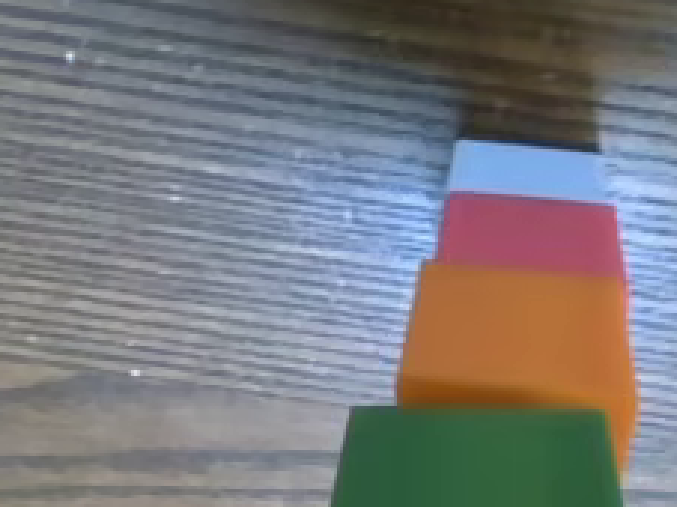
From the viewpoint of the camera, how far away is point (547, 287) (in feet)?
0.389

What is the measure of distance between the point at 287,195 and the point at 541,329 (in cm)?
7.9

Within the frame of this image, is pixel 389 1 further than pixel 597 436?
Yes

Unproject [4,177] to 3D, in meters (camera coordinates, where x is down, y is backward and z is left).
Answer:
(-0.014, -0.191, 0.060)

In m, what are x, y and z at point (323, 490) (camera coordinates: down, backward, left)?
(0.052, -0.211, 0.003)

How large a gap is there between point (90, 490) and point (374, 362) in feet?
0.244

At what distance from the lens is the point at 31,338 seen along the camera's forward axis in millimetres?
206

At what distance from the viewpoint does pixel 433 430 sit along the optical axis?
93 mm

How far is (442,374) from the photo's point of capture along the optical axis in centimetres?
10.7

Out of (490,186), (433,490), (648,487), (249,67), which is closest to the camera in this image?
(433,490)

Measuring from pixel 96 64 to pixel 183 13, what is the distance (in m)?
0.019

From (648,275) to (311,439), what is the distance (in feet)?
0.256

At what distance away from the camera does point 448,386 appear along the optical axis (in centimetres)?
10.6

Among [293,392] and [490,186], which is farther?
[293,392]

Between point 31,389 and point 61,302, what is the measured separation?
24mm

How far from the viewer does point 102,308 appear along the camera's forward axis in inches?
7.86

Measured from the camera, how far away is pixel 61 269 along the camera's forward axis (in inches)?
7.77

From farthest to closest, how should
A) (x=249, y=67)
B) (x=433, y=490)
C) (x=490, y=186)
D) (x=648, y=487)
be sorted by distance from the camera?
1. (x=648, y=487)
2. (x=249, y=67)
3. (x=490, y=186)
4. (x=433, y=490)

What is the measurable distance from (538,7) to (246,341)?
0.086 m

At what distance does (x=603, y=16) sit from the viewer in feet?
0.516

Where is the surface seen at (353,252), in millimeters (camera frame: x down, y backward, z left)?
(0, -184, -3)

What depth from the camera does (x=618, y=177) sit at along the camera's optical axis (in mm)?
168
